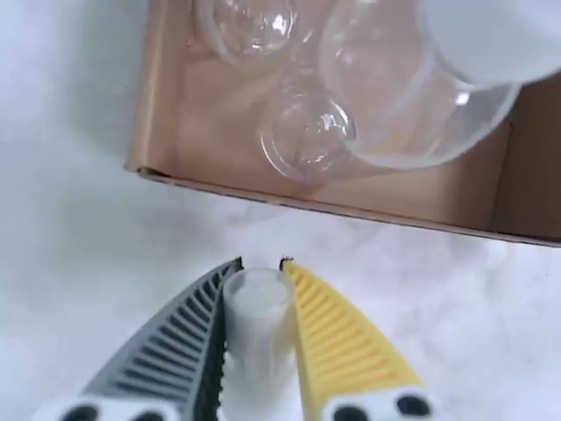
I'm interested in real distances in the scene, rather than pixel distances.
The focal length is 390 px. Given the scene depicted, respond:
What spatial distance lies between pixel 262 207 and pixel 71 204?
0.075 metres

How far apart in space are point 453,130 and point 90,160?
6.15 inches

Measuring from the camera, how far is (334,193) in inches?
6.82

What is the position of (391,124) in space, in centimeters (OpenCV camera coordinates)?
(4.9, -3.9, 17.6)

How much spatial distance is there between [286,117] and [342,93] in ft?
0.090

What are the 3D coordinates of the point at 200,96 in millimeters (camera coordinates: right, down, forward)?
(-34, -48, 164)

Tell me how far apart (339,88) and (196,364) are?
129 millimetres

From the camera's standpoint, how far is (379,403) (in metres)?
0.076

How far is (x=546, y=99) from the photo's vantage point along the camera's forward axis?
172 millimetres

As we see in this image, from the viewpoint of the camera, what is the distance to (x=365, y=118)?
17.4cm

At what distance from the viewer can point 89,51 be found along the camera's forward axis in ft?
0.513

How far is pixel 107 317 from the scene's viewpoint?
157mm

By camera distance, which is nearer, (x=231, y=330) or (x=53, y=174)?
(x=231, y=330)

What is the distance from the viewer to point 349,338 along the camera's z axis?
0.328 feet

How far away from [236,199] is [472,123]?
0.113 metres

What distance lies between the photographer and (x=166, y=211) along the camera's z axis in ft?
0.528

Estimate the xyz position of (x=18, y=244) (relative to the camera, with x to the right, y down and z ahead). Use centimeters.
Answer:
(-10.1, 1.2, 15.2)

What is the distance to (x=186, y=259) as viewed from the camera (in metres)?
0.162

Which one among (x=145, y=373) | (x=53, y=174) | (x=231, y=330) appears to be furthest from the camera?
(x=53, y=174)

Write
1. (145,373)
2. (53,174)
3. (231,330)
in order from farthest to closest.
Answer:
(53,174)
(231,330)
(145,373)

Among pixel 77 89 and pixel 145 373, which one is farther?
pixel 77 89

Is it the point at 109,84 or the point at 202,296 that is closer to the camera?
the point at 202,296

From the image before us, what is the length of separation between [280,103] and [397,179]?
62 millimetres
